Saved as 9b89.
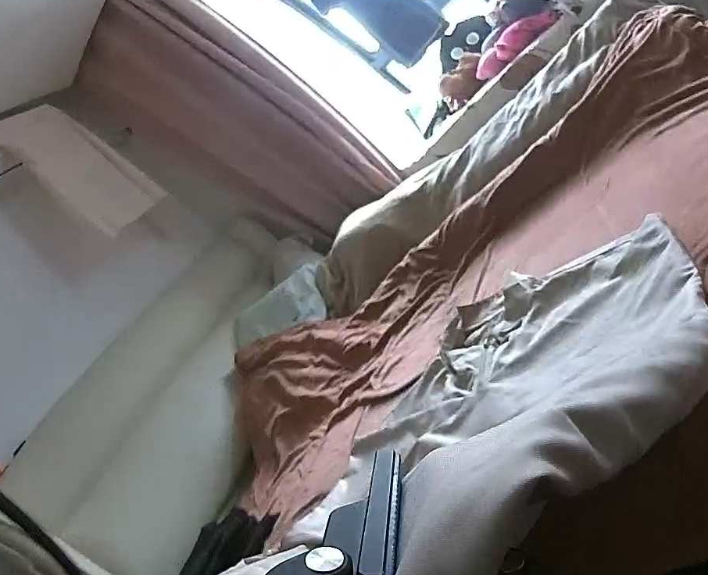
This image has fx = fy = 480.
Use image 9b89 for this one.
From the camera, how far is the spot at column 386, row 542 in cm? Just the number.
8.6

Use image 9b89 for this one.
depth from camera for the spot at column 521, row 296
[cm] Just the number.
23.9

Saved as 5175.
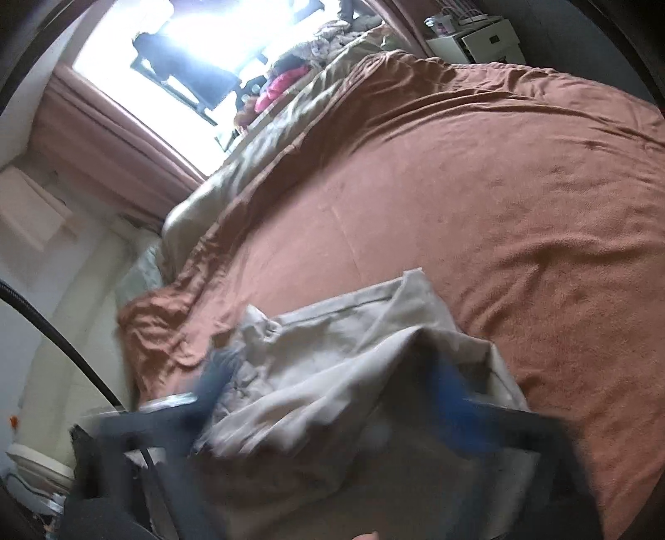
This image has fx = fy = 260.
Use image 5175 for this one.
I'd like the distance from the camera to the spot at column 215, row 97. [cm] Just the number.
135.1

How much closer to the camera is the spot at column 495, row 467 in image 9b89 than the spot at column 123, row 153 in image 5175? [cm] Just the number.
94.8

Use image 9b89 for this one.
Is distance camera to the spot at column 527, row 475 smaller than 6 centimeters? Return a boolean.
False

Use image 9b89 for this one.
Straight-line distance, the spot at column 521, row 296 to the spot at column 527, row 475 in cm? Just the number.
17.1

